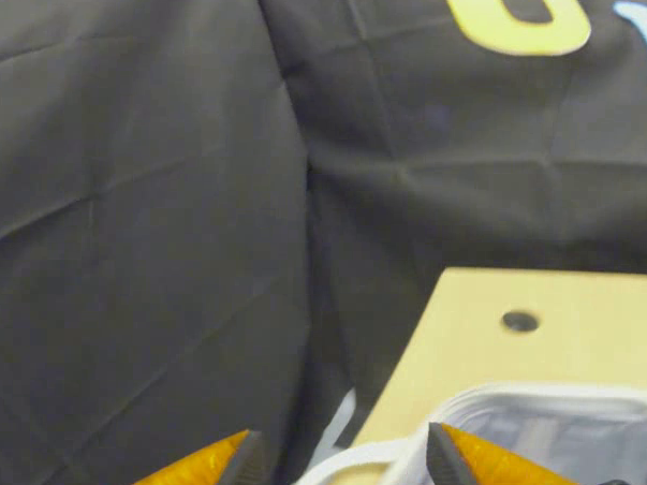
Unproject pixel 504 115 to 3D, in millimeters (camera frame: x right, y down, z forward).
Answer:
(404, -350, 664)

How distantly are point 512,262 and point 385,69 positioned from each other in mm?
640

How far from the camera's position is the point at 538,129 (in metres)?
0.631

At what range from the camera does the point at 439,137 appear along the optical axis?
30.26 inches

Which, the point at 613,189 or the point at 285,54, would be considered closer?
the point at 613,189

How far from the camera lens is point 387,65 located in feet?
2.513

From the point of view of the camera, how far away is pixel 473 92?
685mm

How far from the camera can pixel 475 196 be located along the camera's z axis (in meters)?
0.768

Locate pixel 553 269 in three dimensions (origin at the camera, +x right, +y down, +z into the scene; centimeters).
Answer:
(56.0, 5.5, 70.5)

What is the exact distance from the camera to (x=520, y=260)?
2.449ft

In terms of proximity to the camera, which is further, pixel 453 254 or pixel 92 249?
pixel 453 254

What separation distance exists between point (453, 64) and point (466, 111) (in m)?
0.140

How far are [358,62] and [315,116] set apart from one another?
21.8cm

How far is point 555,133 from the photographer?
0.610 metres

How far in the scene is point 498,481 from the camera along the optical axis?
7.2 centimetres

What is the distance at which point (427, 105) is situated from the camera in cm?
75.6

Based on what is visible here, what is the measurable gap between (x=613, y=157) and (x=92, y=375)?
3.865 feet

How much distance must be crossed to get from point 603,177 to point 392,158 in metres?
0.528

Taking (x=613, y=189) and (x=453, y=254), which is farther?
(x=453, y=254)

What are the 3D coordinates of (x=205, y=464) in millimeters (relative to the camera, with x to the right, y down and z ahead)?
(-44, 86, 92)

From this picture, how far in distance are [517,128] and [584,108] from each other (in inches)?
7.11
